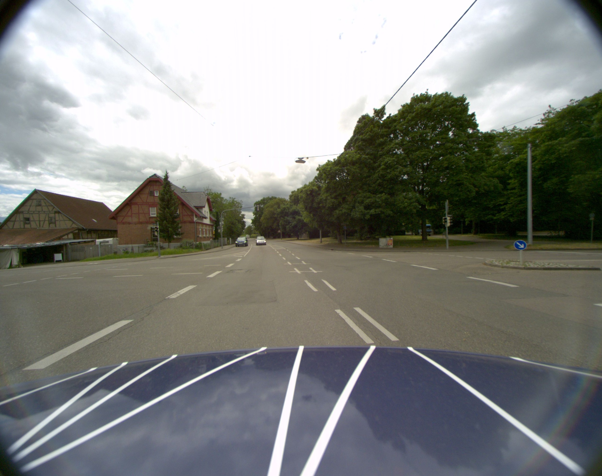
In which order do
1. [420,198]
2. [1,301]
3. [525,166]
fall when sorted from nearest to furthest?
[1,301] → [420,198] → [525,166]

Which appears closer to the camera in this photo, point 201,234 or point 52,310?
point 52,310

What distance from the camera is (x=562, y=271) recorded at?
8124mm

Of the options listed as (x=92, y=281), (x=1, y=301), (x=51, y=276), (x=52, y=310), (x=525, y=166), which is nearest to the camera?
(x=52, y=310)

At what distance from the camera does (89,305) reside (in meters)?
5.82

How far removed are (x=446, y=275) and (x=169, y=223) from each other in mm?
29360

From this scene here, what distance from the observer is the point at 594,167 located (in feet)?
57.2

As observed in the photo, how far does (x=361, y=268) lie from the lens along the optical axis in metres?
10.7

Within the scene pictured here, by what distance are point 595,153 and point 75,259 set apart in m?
65.6

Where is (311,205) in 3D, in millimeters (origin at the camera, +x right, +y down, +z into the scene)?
(1197, -4502, 27110)

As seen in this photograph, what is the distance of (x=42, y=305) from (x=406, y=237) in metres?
41.7

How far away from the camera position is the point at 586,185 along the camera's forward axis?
56.2 feet

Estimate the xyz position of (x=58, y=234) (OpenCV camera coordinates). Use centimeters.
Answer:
(-3665, -90, 3176)

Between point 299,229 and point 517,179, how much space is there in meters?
38.7

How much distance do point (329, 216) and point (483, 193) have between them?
56.3ft

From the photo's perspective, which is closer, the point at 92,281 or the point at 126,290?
the point at 126,290

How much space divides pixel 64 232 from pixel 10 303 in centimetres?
3799

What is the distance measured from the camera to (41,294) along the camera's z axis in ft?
24.6

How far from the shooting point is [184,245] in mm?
25631

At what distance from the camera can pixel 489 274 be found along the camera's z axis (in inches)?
335

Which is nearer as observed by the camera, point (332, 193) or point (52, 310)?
point (52, 310)

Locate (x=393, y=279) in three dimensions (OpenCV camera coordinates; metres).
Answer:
(3.50, 1.48, 8.13)

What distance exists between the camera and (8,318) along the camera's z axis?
5.01 m
